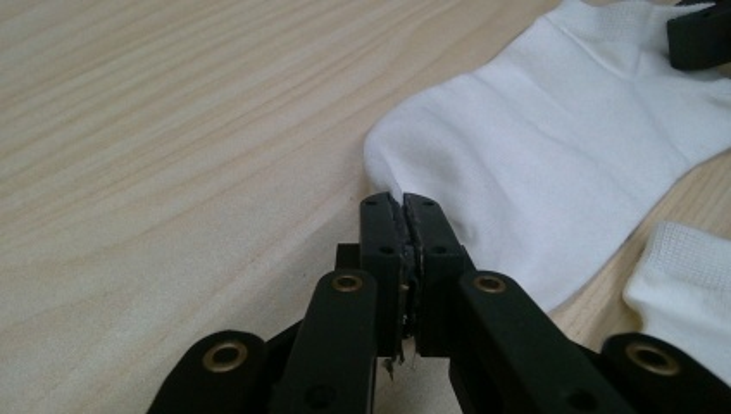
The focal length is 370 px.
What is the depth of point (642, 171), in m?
0.14
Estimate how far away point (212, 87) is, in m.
0.13
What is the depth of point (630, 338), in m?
0.06
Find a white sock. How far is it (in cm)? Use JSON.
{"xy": [552, 142], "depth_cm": 12.5}
